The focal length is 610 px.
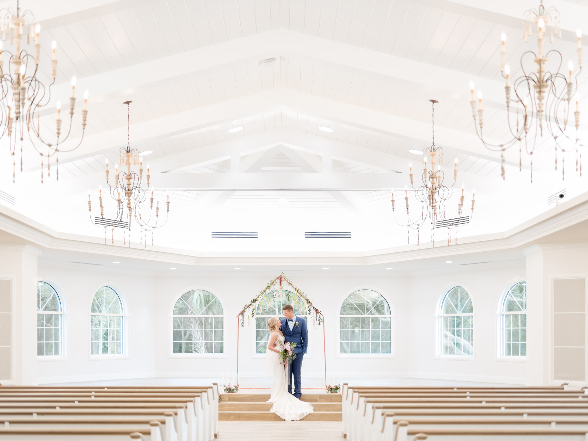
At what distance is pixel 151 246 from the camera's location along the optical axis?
13537 mm

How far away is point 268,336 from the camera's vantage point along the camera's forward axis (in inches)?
650

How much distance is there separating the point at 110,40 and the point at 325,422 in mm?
6695

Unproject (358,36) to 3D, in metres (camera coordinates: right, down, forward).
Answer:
(0.87, -2.48, 8.24)

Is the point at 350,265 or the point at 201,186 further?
the point at 350,265

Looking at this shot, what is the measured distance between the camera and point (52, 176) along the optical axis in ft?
37.1

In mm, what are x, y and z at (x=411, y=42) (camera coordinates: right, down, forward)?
(1527, -2320, 7967)

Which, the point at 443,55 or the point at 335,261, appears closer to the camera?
the point at 443,55

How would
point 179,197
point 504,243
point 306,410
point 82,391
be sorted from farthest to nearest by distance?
point 179,197, point 504,243, point 306,410, point 82,391

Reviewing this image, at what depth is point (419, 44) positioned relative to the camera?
7.94 meters

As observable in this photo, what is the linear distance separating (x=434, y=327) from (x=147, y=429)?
12.2 m

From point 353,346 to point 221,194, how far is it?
18.2 feet

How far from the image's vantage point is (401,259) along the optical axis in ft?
46.6

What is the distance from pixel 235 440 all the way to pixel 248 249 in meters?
7.53

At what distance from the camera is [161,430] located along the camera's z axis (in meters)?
5.28

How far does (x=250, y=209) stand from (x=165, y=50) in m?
7.70

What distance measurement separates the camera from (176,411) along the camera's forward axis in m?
5.66

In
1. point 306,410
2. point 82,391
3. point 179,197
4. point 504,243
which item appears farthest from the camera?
point 179,197

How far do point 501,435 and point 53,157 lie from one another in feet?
26.9

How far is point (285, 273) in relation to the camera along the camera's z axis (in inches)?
648

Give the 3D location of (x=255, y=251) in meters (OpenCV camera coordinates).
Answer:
(-0.96, 0.77, 15.19)

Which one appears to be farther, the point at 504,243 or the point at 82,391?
the point at 504,243

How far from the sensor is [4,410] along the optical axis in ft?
18.3
